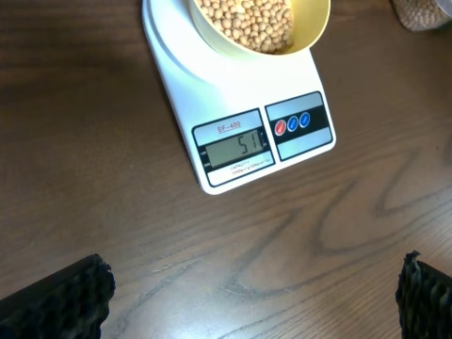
the white scale seen at (250,104) forward distance from tips along the tool axis ... 21 centimetres
the pale yellow bowl seen at (306,34) from fingertips, gripper axes ... right: 4 centimetres; up: 6 centimetres; forward: 21 centimetres
